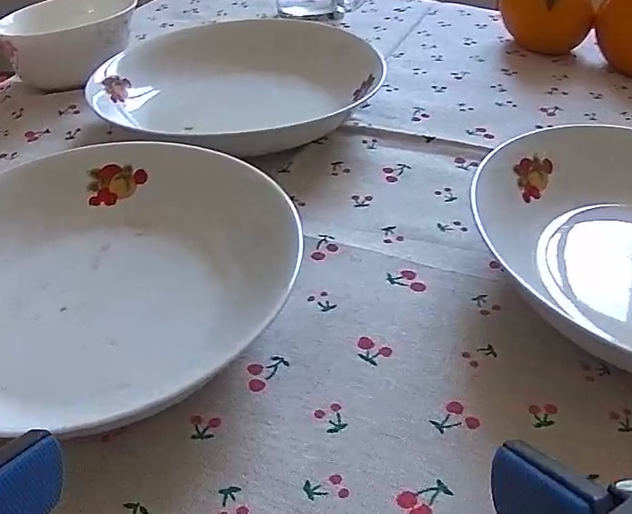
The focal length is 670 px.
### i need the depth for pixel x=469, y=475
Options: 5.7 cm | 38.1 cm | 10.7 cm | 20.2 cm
20.2 cm

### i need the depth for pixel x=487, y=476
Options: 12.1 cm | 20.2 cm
20.2 cm

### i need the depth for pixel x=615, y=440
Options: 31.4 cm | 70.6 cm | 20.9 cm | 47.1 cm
20.9 cm

